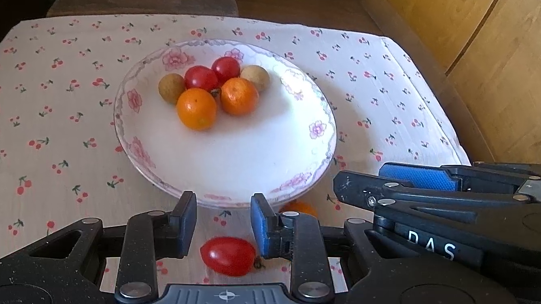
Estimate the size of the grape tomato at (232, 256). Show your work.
Real size ≈ 3.7 cm
Endpoints: (199, 251), (255, 260)
Size in pixels = √((255 − 199)² + (260 − 251)²) = 57 px
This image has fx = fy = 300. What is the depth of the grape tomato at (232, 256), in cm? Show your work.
Distance = focal length × real size / size in pixels = 300 × 3.7 / 57 = 19.5 cm
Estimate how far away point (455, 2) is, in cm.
61.2
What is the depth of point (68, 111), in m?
0.26
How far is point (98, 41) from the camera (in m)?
0.33
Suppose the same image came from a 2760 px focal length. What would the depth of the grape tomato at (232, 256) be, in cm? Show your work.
Distance = focal length × real size / size in pixels = 2760 × 3.7 / 57 = 179.2 cm
